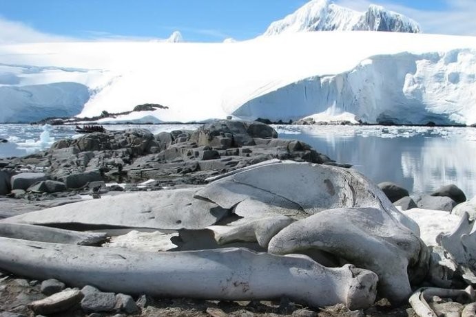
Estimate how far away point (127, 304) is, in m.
2.48
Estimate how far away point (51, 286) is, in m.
2.63
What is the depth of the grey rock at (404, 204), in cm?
594.1
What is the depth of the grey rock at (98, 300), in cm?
248.6
